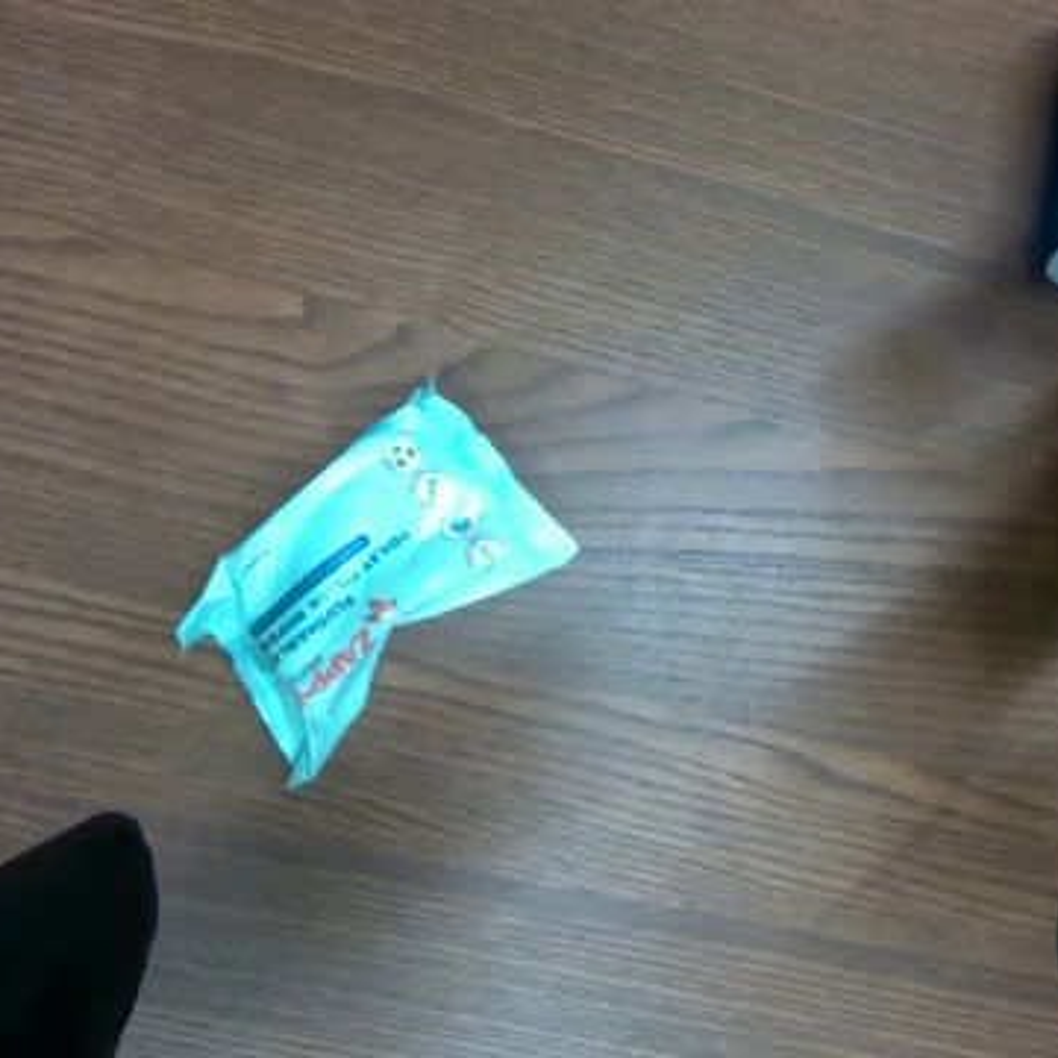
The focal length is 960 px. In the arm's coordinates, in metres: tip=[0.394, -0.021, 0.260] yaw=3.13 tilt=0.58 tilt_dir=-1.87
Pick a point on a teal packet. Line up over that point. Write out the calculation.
Teal packet: pixel (412, 530)
Spot straight below the gripper: (500, 692)
Error right in the picture ≈ -0.032 m
Error up in the picture ≈ 0.057 m
Picture right, in the arm's axes = (cos(yaw), sin(yaw)) = (cos(3.13), sin(3.13)) = (-1.000, 0.012)
Picture up, in the arm's axes = (-sin(yaw), cos(yaw)) = (-0.012, -1.000)
Move = error right × picture right + error up × picture up = -0.032 × (-1.000, 0.012) + 0.057 × (-0.012, -1.000) = (0.031, -0.057) m
Goal = tip + move = (0.394, -0.021) + (0.031, -0.057) = (0.425, -0.078) m
Distance to move = √(0.031² + (-0.057)²) = 0.065 m
Lined up to begin with (within 0.02 m)? 0.065 ≥ 0.02, so no
